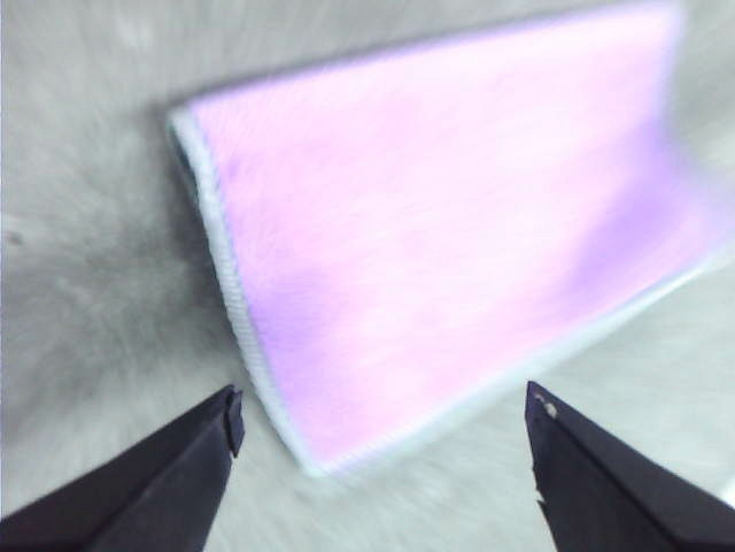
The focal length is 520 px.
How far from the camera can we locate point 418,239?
0.202m

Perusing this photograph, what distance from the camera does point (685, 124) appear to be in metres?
0.302

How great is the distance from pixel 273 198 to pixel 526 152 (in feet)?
0.393

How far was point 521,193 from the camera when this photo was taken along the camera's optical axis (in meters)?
0.230

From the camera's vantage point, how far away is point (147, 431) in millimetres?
164

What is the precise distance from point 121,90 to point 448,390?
6.30 inches

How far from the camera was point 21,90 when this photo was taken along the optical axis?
15.0 cm

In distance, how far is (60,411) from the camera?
153mm

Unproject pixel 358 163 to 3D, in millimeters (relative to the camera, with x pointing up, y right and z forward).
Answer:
(39, -8, 184)

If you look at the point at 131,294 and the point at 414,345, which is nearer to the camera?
the point at 131,294

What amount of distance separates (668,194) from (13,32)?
301 millimetres

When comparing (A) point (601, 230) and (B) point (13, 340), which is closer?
(B) point (13, 340)

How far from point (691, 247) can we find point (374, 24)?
0.722 ft

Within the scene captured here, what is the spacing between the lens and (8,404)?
147 millimetres

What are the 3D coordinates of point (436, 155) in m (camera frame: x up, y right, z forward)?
(0.046, 0.021, 0.203)

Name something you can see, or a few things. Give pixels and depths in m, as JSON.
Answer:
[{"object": "cloth", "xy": [448, 230], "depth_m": 0.210}]

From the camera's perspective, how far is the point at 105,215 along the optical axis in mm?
160
